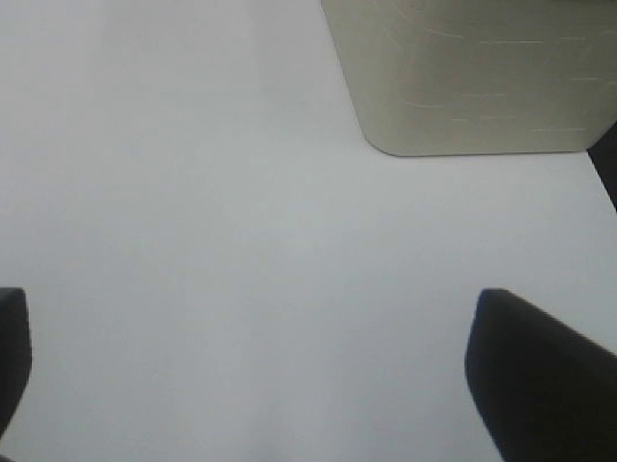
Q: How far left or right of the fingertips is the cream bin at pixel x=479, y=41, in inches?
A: Around 6.1 inches to the right.
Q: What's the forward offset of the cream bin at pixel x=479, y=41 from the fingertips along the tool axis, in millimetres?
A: That'd be 276 millimetres.
